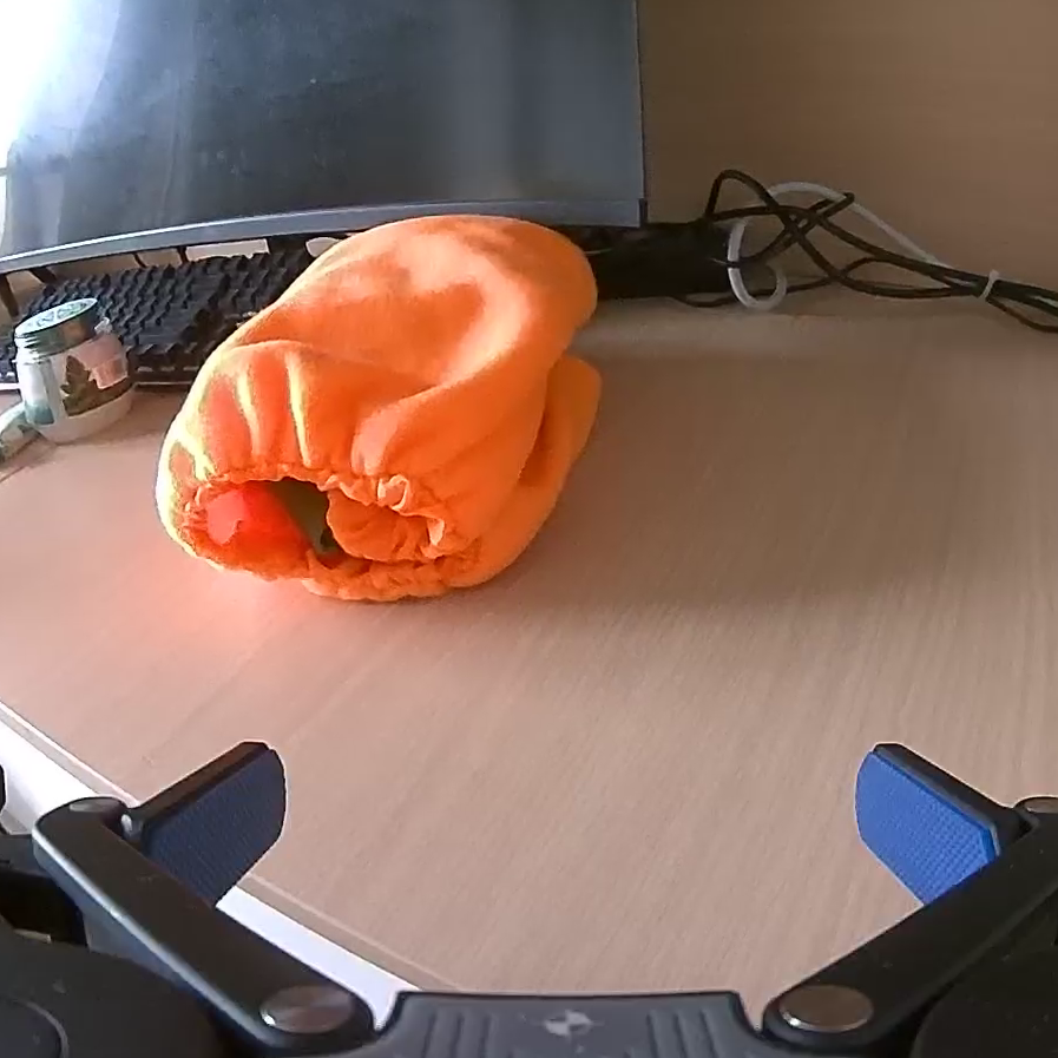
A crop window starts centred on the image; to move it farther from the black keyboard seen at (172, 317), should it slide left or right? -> Right
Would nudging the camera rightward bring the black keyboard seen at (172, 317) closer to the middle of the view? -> No
